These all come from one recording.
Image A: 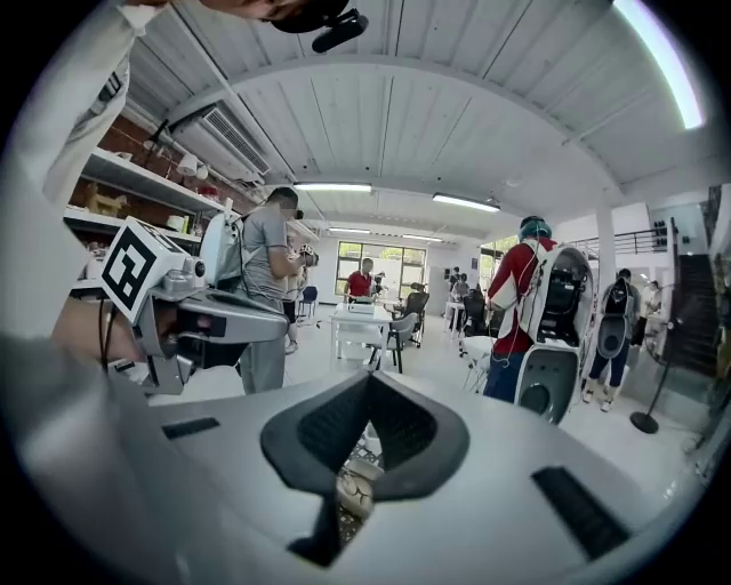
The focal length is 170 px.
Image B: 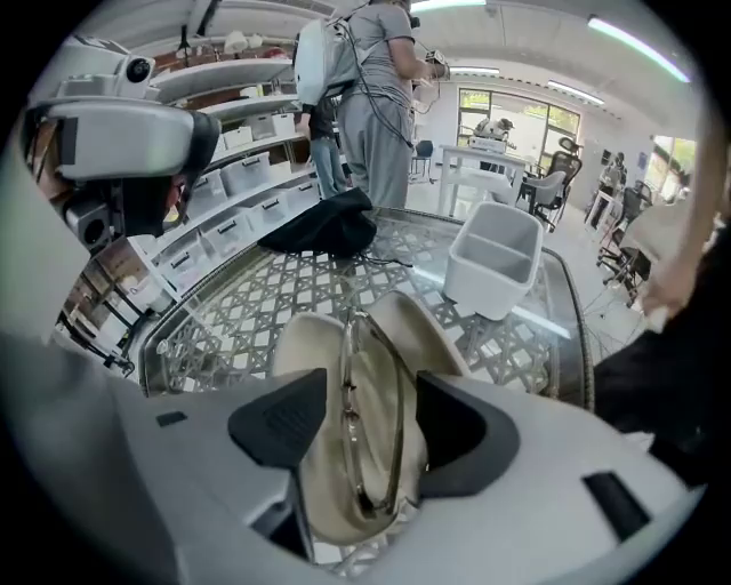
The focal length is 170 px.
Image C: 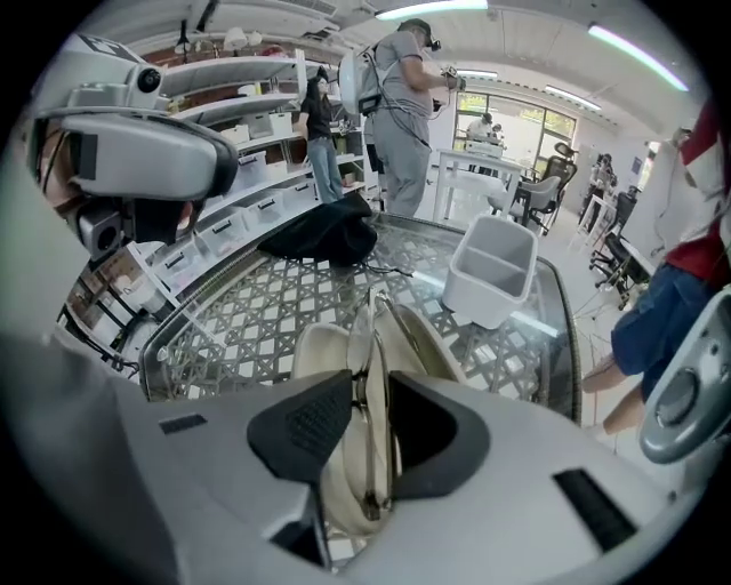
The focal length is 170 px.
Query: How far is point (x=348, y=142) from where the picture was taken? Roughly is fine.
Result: 211 centimetres
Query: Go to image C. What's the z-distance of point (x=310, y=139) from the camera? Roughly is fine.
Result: 139 centimetres
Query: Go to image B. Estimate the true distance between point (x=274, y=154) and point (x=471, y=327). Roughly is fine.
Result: 264 centimetres
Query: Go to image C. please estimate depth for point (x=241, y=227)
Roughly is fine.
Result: 132 centimetres
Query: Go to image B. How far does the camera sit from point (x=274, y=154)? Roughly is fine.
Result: 167 centimetres
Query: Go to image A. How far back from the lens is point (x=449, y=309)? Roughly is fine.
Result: 407 centimetres
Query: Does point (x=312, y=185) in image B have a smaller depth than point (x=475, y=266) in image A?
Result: yes
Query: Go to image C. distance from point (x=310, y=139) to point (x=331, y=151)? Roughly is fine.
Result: 27 centimetres
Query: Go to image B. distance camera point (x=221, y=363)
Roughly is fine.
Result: 17 centimetres
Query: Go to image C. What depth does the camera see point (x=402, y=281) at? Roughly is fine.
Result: 27 centimetres
